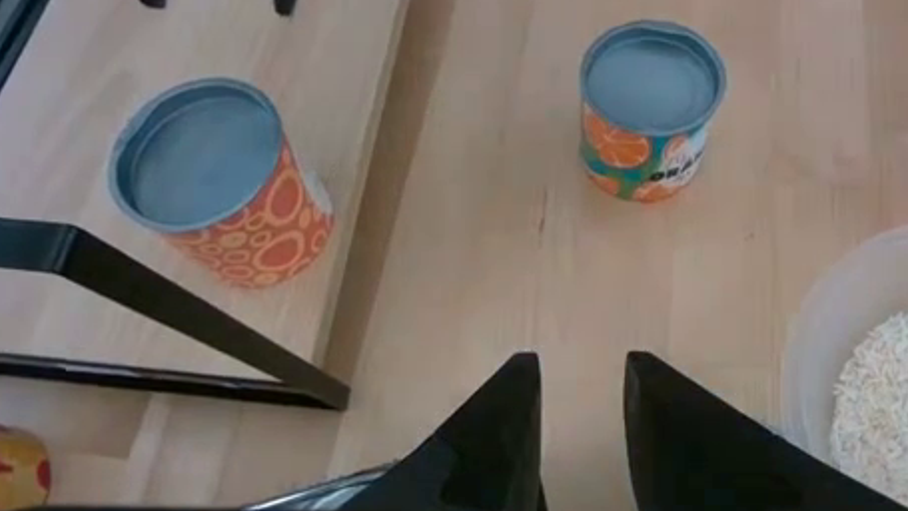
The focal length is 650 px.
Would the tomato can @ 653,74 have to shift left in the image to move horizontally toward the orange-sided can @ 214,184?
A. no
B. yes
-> B
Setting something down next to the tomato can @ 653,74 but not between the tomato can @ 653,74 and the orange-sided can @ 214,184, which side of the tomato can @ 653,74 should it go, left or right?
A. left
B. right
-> B
